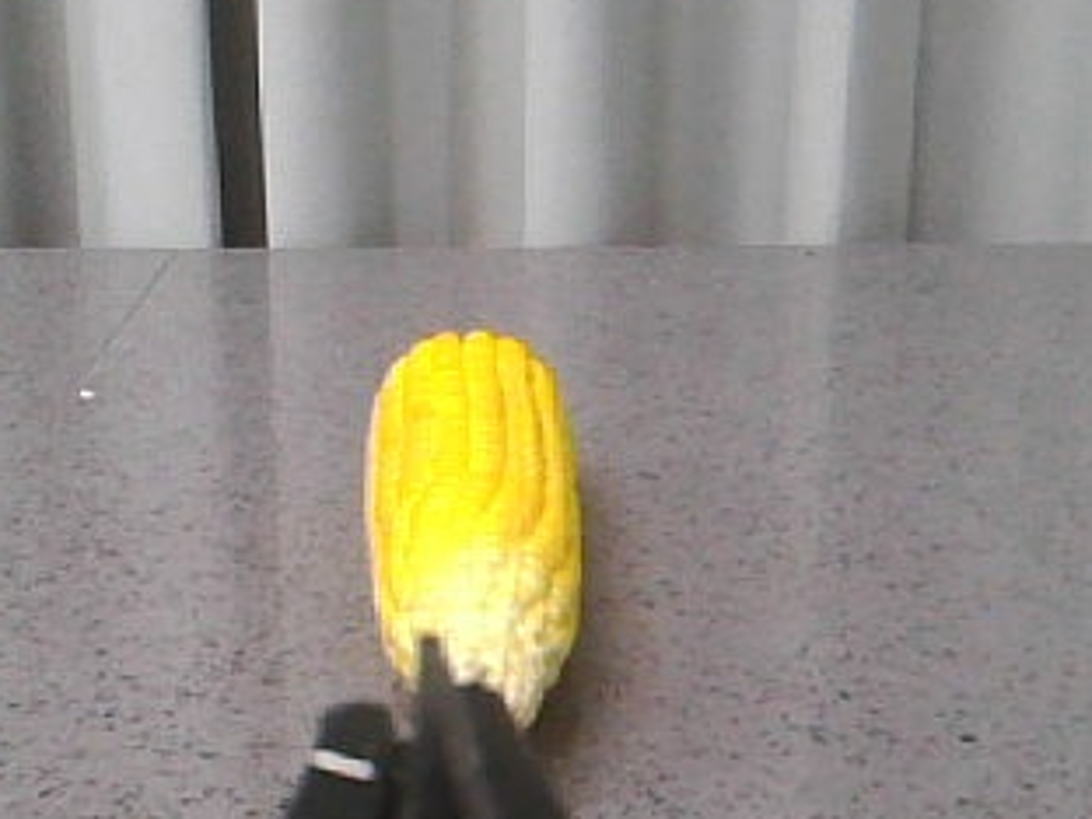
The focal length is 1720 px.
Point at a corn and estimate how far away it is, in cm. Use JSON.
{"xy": [470, 505], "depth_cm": 35.6}
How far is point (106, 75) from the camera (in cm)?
75.0
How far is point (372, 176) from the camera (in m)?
0.76
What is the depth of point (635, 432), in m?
0.53
